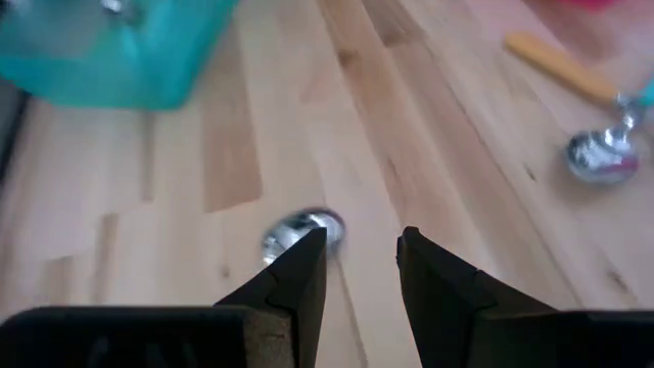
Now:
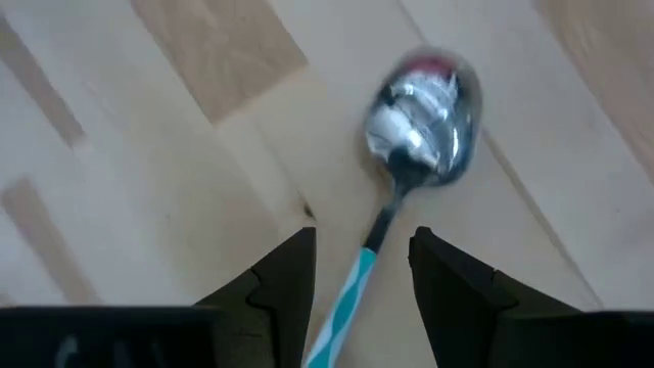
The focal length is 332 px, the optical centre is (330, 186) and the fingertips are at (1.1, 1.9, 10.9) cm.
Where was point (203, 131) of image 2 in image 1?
[200, 216]
